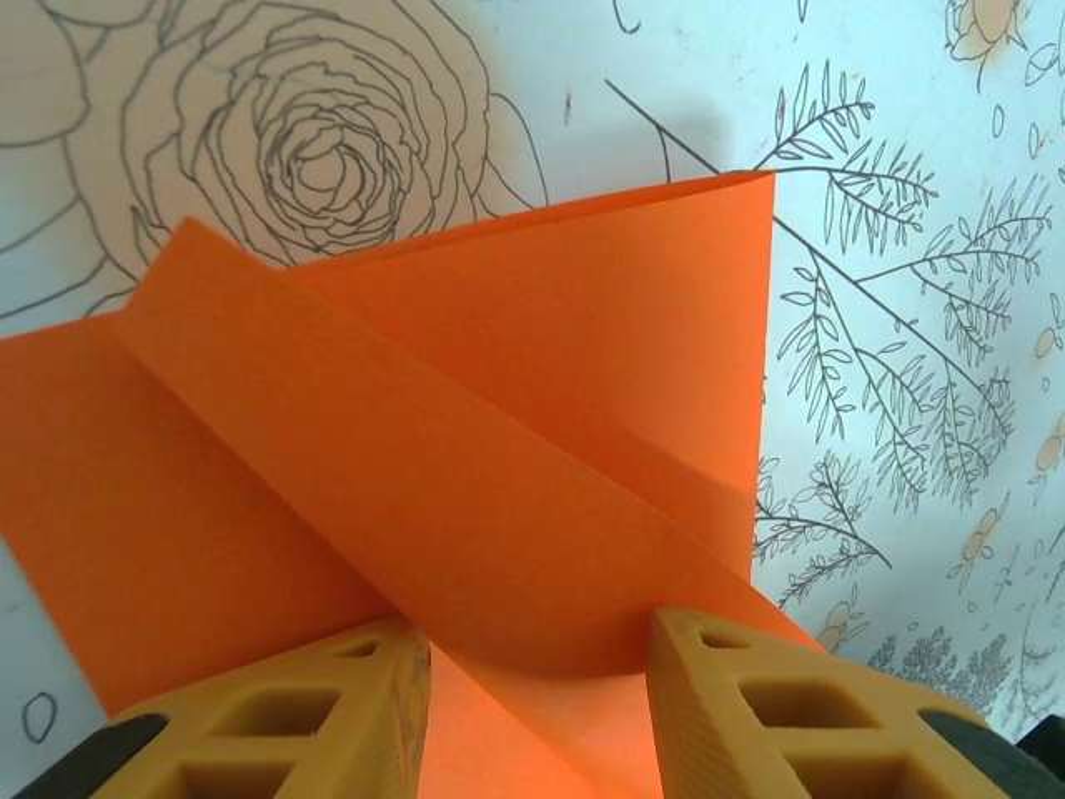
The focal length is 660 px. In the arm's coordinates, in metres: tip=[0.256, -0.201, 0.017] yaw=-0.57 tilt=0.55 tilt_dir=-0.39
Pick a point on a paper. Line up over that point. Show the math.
Paper: at (466, 416)
Going straight down, the gripper lands at: (538, 643)
Offset right in the picture ~ -0.010 m
Offset up in the picture ~ 0.038 m
Picture right, in the arm's axes = (cos(yaw), sin(yaw)) = (cos(-0.57), sin(-0.57)) = (0.842, -0.540)
Picture up, in the arm's axes = (-sin(yaw), cos(yaw)) = (0.540, 0.842)
Move = offset right * picture right + offset up * picture up = -0.010 * (0.842, -0.540) + 0.038 * (0.540, 0.842) = (0.012, 0.037) m
Target = tip + move = (0.256, -0.201) + (0.012, 0.037) = (0.268, -0.164) m
Length of the move = sqrt(0.012**2 + 0.037**2) = 0.039 m
Lined up to begin with (within 0.02 m)? 0.039 >= 0.02, so no
